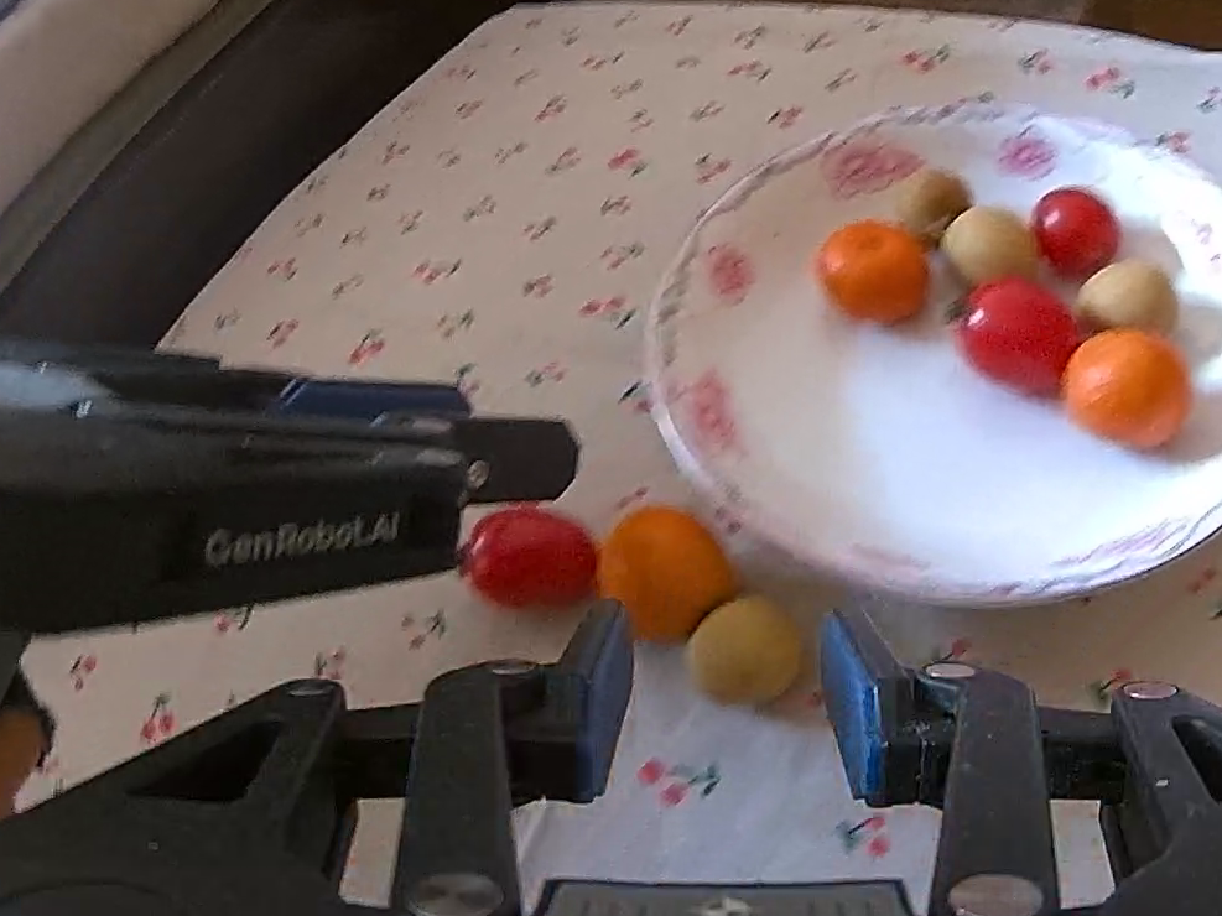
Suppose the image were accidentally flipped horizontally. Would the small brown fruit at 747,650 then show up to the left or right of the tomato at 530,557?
left

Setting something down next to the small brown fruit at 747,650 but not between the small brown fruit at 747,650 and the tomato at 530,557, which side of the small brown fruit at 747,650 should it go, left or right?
right

